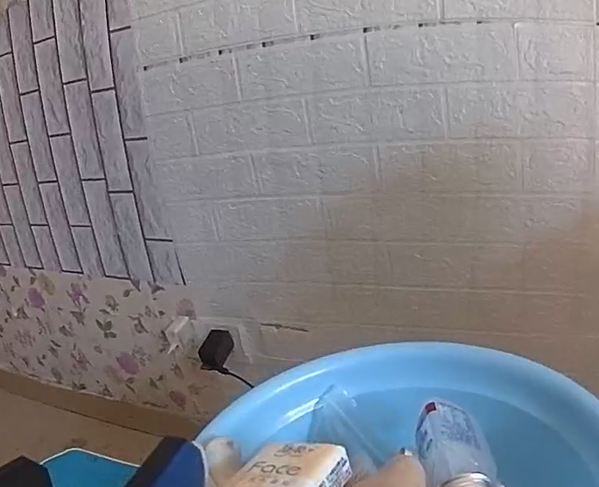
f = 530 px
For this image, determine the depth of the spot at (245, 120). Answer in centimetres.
The depth is 78.3 centimetres.
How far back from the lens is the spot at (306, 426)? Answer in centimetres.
The spot at (306, 426) sits about 33.9 centimetres away.
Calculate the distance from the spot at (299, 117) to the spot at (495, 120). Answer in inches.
Close to 10.8 inches.
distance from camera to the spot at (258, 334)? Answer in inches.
Estimated at 37.7 inches.
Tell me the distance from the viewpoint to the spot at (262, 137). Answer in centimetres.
I'd say 78.4 centimetres.
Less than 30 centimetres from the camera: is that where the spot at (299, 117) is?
No
